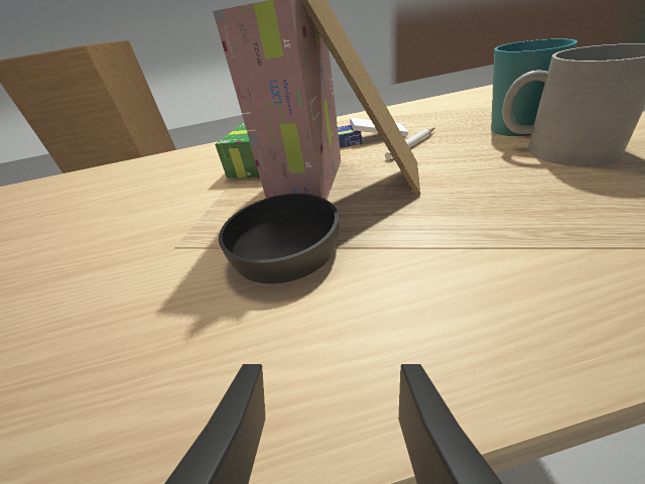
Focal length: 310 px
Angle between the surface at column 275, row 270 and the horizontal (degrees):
82
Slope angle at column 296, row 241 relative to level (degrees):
0
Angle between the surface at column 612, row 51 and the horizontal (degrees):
90
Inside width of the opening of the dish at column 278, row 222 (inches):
4
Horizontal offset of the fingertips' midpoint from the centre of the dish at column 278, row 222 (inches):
7
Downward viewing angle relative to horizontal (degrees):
36
